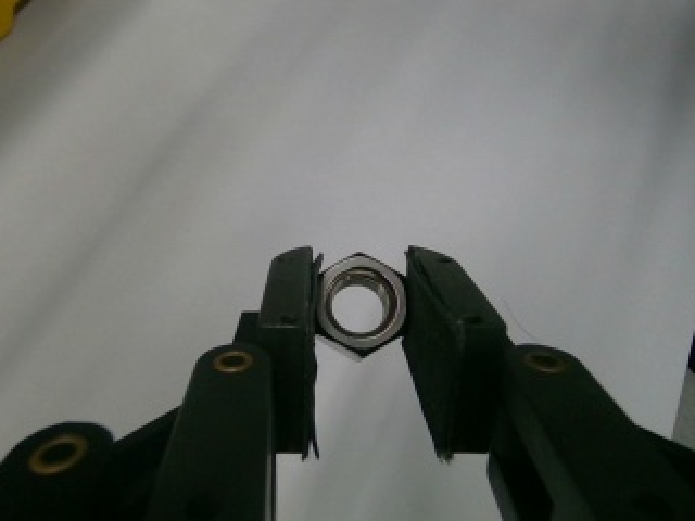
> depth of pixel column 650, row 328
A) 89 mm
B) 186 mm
B
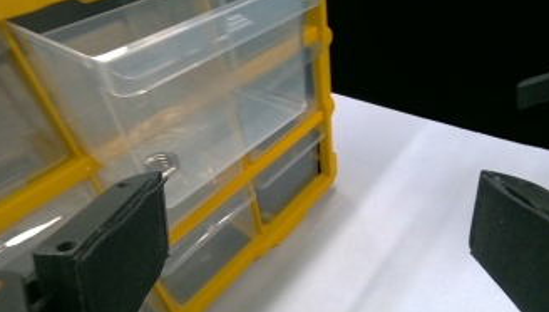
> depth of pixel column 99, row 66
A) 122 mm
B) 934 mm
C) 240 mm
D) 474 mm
A
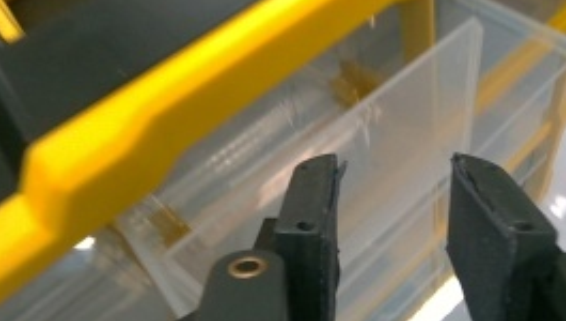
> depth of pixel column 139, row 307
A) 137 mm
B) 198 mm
A
